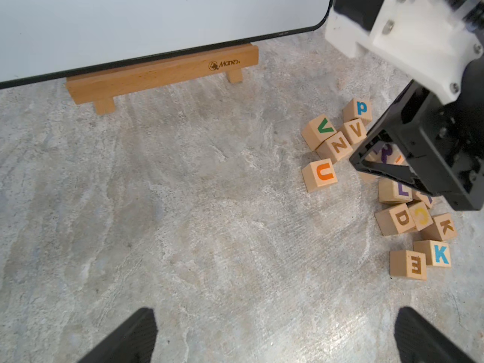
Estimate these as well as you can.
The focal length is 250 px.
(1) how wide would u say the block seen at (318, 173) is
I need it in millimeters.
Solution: Best guess: 38 millimeters.
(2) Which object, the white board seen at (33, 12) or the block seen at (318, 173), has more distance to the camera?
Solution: the block
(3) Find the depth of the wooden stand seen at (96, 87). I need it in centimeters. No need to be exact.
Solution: 23 centimeters from the camera.
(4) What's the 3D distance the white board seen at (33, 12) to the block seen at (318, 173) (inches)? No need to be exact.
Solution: It comes to 11 inches.
